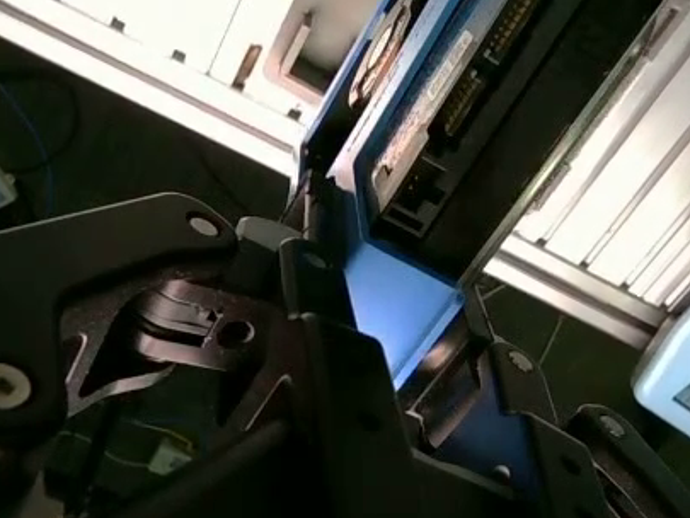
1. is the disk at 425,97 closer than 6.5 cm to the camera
no
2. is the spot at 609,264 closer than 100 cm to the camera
yes
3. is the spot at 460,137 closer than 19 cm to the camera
yes
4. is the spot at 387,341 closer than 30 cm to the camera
yes
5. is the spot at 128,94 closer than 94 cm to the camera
yes
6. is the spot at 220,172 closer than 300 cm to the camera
yes
